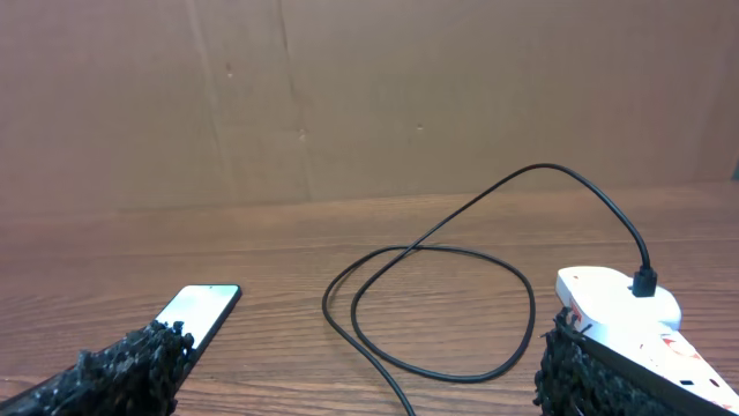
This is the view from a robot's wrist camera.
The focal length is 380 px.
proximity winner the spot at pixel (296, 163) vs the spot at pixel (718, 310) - The spot at pixel (718, 310).
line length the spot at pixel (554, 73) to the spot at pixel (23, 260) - 842 mm.
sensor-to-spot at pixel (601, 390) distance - 73 mm.
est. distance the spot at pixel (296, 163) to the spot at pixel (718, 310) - 559 mm.
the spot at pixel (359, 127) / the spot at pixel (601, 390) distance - 556 mm.
